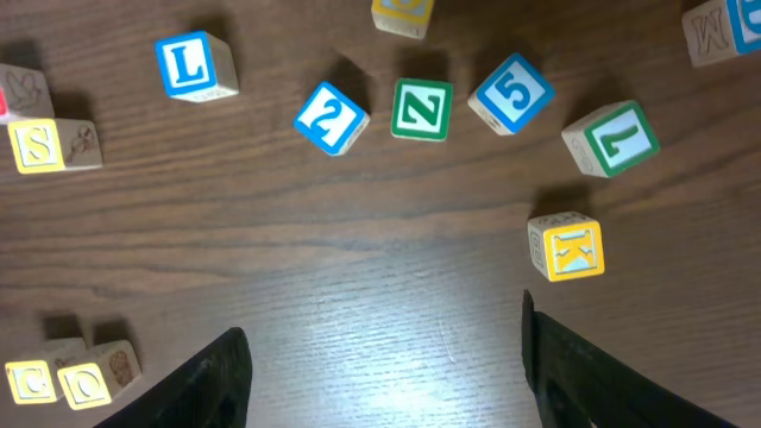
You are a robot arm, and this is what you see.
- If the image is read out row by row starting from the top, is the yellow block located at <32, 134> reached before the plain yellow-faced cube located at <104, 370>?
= yes
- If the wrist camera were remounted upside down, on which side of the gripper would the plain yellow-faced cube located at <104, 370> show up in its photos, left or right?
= right
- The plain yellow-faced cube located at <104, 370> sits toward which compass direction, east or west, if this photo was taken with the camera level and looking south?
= east
